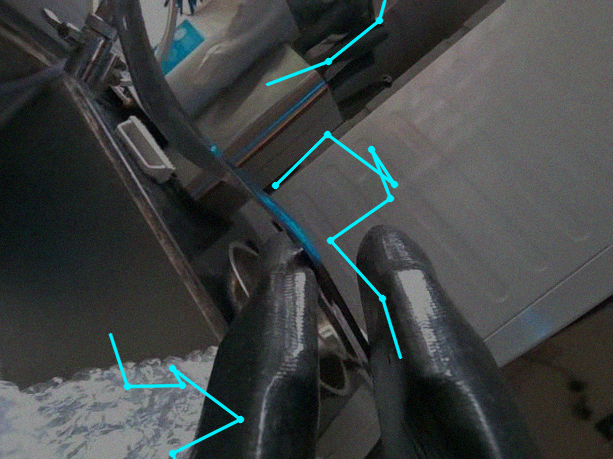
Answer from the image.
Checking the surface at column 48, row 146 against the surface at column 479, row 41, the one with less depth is the surface at column 48, row 146.
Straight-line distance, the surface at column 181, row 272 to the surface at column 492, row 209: 551 mm.
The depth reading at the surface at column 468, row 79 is 724 mm.
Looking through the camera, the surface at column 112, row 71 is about 338 mm away.
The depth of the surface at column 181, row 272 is 342 mm.
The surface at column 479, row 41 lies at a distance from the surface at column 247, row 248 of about 633 mm.
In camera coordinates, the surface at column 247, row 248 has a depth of 436 mm.
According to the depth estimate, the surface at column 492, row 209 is 666 mm from the camera.
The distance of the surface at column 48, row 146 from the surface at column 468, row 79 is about 696 mm.
